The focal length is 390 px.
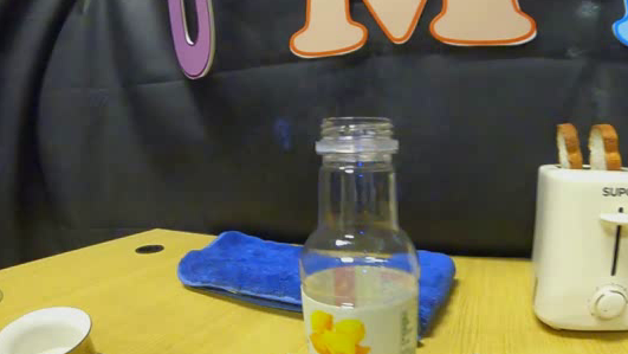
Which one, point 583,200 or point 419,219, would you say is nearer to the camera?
point 583,200

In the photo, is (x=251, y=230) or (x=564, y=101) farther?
(x=251, y=230)

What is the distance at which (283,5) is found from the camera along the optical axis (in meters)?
0.600

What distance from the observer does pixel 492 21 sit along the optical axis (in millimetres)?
442

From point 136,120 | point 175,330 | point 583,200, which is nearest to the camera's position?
point 583,200

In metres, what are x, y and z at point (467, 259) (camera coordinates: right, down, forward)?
(0.226, 0.140, 0.515)

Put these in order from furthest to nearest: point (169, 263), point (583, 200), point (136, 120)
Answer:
point (136, 120), point (169, 263), point (583, 200)

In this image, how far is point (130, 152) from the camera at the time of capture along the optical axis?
2.777 ft

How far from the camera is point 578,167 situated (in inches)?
11.82

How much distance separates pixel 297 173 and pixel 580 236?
460mm

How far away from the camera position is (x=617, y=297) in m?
0.211

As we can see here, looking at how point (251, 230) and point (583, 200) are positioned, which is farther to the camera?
point (251, 230)

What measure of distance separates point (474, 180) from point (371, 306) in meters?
0.396

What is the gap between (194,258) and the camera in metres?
0.474

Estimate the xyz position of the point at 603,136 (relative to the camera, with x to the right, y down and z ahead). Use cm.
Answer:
(28.4, -5.2, 29.3)

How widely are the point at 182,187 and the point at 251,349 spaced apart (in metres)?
0.551

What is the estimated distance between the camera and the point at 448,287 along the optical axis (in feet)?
1.253

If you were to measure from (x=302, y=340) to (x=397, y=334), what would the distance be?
17.4 cm

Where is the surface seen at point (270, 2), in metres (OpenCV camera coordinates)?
(-0.094, -0.352, 0.612)

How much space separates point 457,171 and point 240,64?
1.428 ft

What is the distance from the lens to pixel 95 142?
0.926 metres

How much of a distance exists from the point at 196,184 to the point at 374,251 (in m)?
0.649

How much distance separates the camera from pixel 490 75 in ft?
1.503
